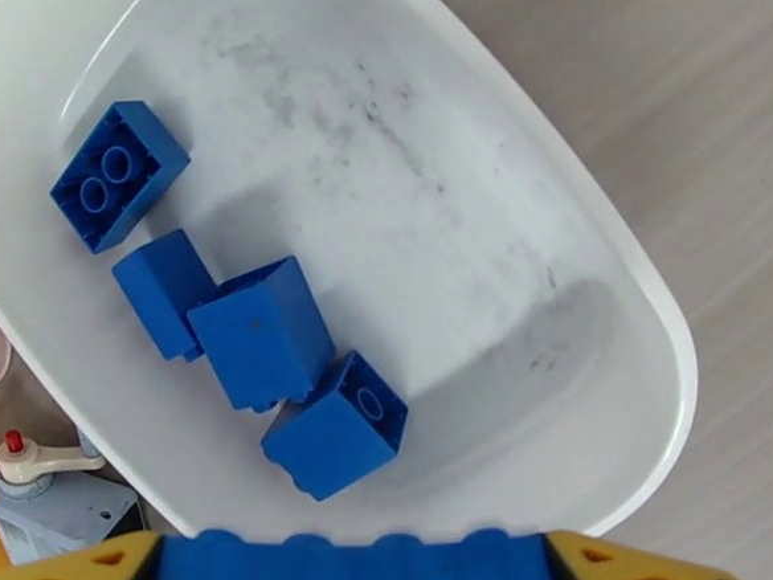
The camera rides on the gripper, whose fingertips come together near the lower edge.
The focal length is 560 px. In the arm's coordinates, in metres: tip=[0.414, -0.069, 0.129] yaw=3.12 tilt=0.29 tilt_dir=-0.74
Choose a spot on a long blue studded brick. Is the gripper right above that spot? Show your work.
Long blue studded brick: at (354, 571)
Going straight down, the gripper lands at: (374, 569)
Offset right in the image ≈ 0.000 m
Offset up in the image ≈ 0.012 m
Image right, in the arm's axes = (cos(yaw), sin(yaw)) = (cos(3.12), sin(3.12)) = (-1.000, 0.022)
Image up, in the arm's axes = (-sin(yaw), cos(yaw)) = (-0.022, -1.000)
Move = offset right × image right + offset up × image up = 0.000 × (-1.000, 0.022) + 0.012 × (-0.022, -1.000) = (0.000, -0.012) m
Target = tip + move = (0.414, -0.069) + (0.000, -0.012) = (0.414, -0.081) m
Distance to move = √(0.000² + (-0.012)²) = 0.012 m
Lined up (within 0.02 m)? 0.012 < 0.02, so yes
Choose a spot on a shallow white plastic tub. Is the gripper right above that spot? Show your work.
Shallow white plastic tub: at (430, 148)
Going straight down, the gripper lands at: (374, 569)
Offset right in the image ≈ -0.003 m
Offset up in the image ≈ 0.066 m
Image right, in the arm's axes = (cos(yaw), sin(yaw)) = (cos(3.12), sin(3.12)) = (-1.000, 0.022)
Image up, in the arm's axes = (-sin(yaw), cos(yaw)) = (-0.022, -1.000)
Move = offset right × image right + offset up × image up = -0.003 × (-1.000, 0.022) + 0.066 × (-0.022, -1.000) = (0.002, -0.066) m
Target = tip + move = (0.414, -0.069) + (0.002, -0.066) = (0.416, -0.135) m
Distance to move = √(0.002² + (-0.066)²) = 0.066 m
Lined up (within 0.02 m)? 0.066 ≥ 0.02, so no
